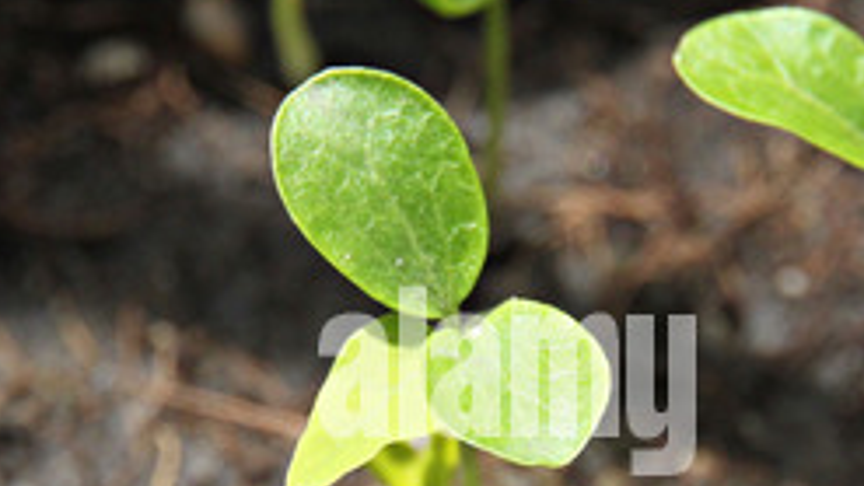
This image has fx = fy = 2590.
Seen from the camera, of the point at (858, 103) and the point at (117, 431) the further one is the point at (117, 431).
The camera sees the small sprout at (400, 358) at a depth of 236mm.
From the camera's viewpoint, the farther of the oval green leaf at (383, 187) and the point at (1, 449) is the point at (1, 449).
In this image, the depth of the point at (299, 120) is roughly 229mm.
